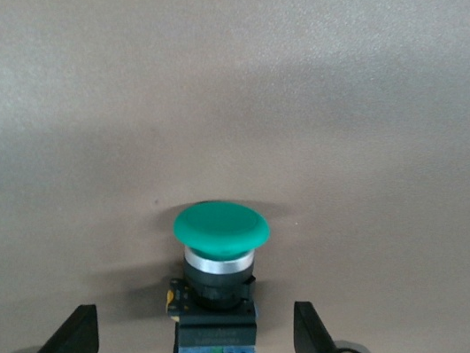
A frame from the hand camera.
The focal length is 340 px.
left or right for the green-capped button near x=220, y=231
right

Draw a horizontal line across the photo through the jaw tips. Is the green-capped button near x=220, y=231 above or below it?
above

